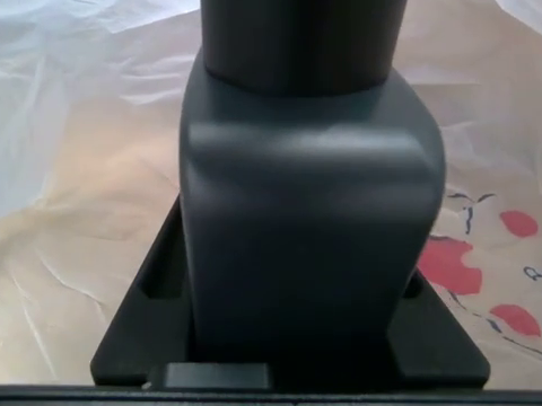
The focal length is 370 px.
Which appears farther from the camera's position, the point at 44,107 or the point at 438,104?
the point at 438,104

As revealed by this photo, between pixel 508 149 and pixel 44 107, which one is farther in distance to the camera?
pixel 508 149

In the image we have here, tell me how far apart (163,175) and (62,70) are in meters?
0.074

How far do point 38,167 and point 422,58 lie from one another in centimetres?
18.2

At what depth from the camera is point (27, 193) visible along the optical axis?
5.87 inches

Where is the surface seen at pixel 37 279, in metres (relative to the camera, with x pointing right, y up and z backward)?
(-0.096, -0.032, -0.145)

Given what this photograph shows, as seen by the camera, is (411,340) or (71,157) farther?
(71,157)

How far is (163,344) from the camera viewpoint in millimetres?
69

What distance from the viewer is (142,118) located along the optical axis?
0.195 m

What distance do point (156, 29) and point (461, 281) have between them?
0.569ft

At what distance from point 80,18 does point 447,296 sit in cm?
18.5

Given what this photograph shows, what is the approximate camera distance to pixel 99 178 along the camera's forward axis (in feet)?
0.601

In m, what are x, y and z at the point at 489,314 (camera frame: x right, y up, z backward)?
(0.092, -0.047, -0.164)

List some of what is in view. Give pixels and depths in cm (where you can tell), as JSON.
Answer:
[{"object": "crinkled bag", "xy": [17, 169], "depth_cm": 14.0}, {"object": "dark grey bottle", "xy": [311, 203]}]

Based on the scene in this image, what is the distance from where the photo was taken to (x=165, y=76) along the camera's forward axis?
178 millimetres

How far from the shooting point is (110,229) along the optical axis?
173 mm

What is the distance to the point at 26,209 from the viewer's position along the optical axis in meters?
0.157

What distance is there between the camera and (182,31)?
0.152m
